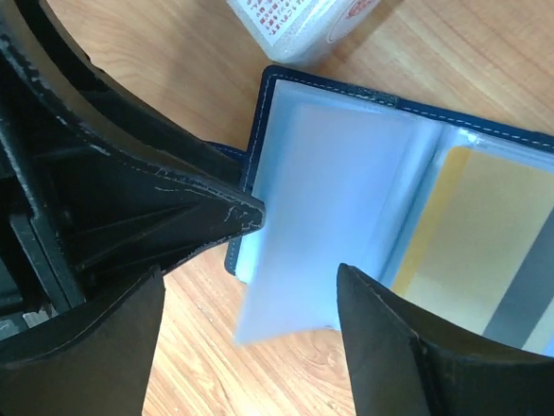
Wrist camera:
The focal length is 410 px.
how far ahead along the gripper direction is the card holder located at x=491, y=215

about 14 mm

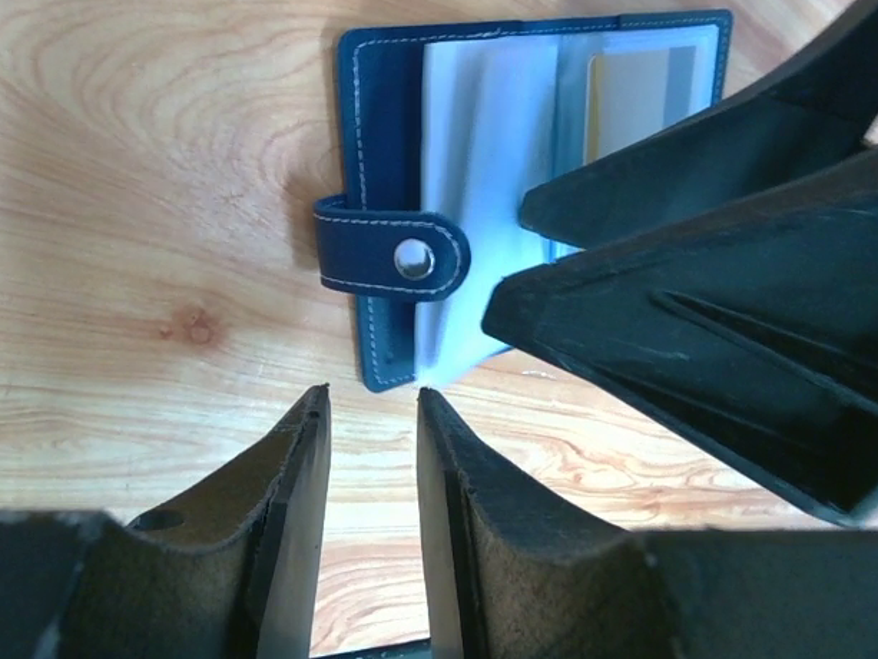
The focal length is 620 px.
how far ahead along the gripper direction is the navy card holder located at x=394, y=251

about 26 mm

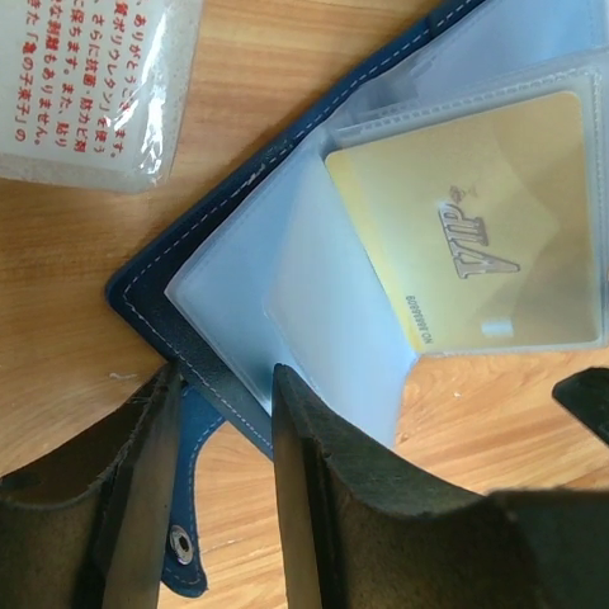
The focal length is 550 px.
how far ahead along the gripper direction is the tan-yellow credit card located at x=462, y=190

about 24 mm

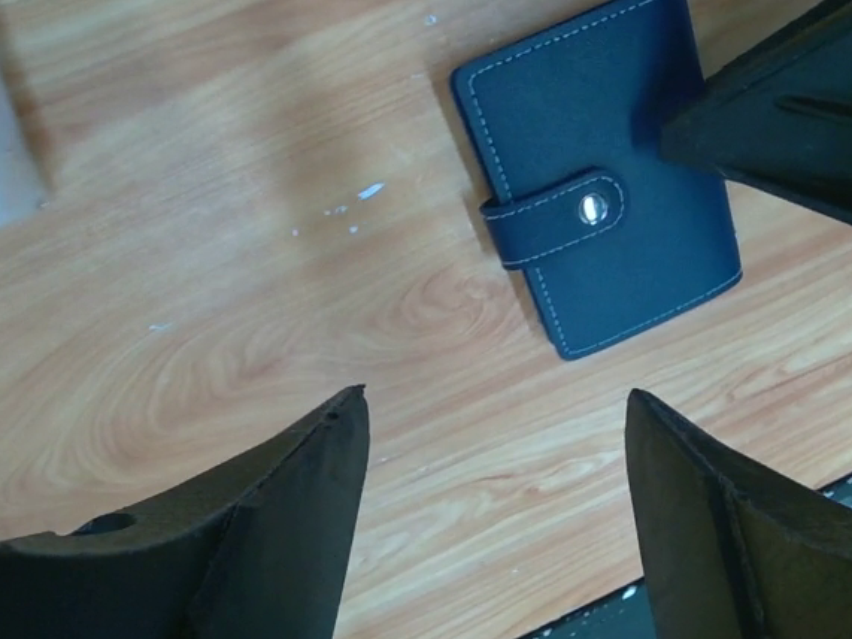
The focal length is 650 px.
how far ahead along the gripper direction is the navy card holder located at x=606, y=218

about 76 mm

